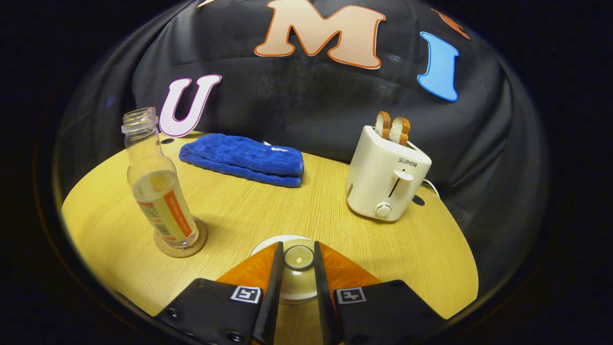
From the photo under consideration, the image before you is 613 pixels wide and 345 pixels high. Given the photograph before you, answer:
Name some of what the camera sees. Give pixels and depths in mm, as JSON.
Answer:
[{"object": "white toaster", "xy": [387, 173], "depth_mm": 258}, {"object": "folded blue towel", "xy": [243, 158], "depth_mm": 373}, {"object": "light wooden tabletop", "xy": [261, 212], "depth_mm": 281}]

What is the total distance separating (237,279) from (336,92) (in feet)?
1.728

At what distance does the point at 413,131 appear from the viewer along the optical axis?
1.428 feet

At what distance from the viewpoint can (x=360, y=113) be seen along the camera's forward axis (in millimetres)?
466

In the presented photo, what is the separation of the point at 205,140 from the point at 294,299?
46.9 cm

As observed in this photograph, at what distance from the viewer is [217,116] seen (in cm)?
52.8

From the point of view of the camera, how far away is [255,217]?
26.7 centimetres

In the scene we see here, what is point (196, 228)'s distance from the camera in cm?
19.0

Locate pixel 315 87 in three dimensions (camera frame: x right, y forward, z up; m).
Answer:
(0.028, 0.445, 0.296)

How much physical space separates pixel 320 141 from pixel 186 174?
0.419 meters

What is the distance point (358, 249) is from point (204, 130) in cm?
69.8

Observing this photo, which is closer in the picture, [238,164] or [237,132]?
[238,164]

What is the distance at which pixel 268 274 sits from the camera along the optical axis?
89 millimetres

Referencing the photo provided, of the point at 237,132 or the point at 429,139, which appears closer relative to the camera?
the point at 429,139

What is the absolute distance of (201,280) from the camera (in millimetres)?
58

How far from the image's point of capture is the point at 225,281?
0.229 ft

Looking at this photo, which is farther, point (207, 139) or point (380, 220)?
point (207, 139)

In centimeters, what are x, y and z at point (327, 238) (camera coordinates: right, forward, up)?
(3.4, 25.2, -12.3)
